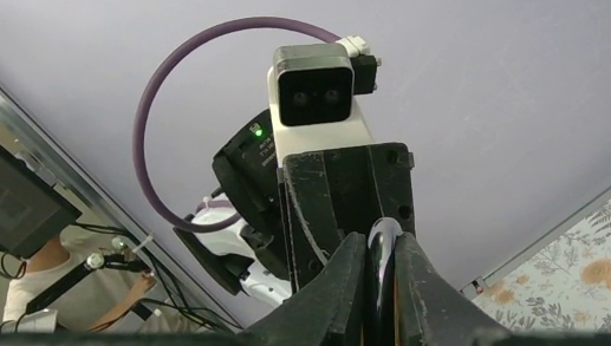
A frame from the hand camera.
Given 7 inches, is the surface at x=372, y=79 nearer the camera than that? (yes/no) no
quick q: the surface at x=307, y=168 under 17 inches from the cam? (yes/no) yes
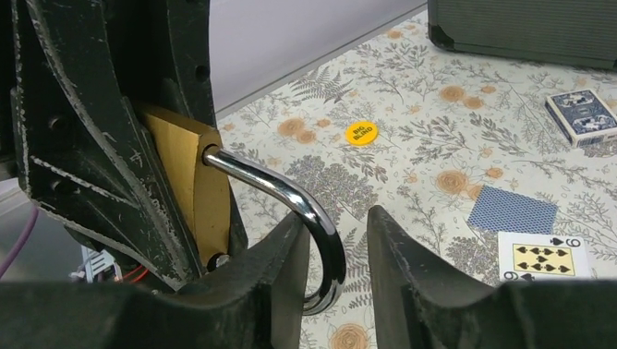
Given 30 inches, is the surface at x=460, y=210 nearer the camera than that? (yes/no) yes
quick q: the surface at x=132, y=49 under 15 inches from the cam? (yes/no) yes
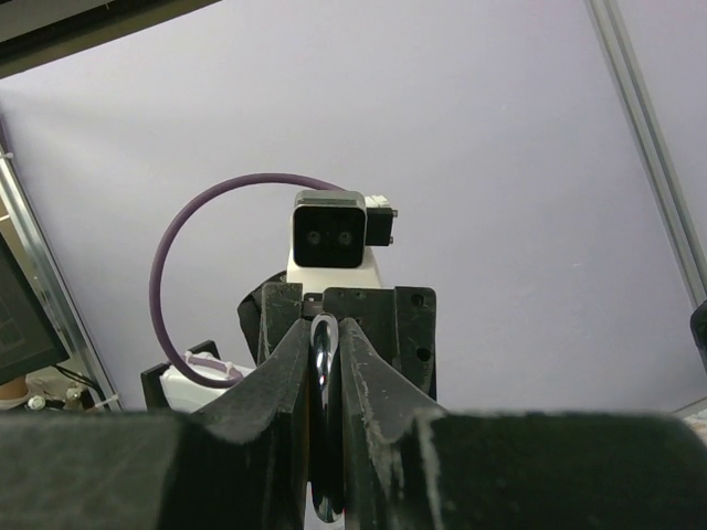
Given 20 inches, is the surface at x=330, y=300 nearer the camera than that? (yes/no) yes
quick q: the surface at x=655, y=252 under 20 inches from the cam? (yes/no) no
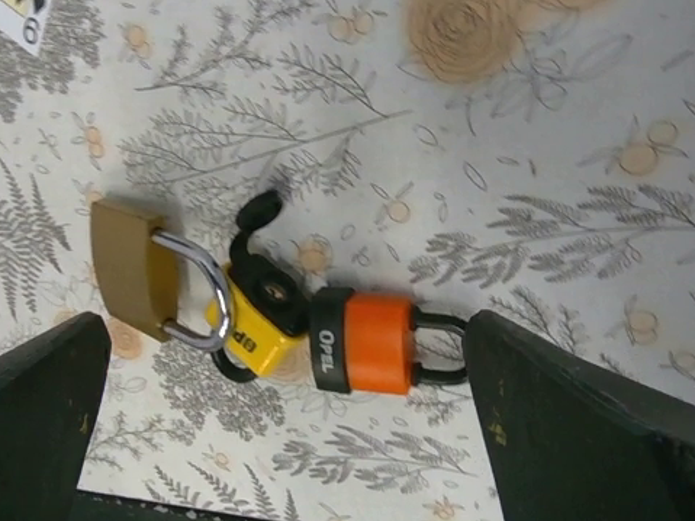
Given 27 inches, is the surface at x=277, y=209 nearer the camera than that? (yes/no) yes
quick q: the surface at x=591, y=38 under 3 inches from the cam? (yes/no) no
